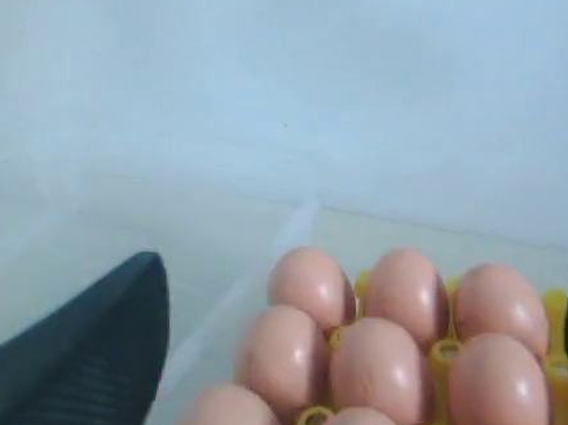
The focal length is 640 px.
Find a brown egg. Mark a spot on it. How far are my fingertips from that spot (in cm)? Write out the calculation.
Where the fingertips would meet: at (375, 295), depth ~ 12.0 cm
Brown egg: at (281, 364), depth ~ 27.3 cm
Ahead = object depth - fingertip depth = 27.3 - 12.0 = 15.3 cm
Right of the fingertips ~ -4.1 cm
Down from the fingertips ~ 7.0 cm
Straight-line distance = sqrt(ahead**2 + right**2 + down**2) = sqrt(15.3**2 + (-4.1)**2 + 7.0**2) = 17.3 cm
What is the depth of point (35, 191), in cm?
54.2
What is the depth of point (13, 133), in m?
0.598
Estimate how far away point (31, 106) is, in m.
0.572
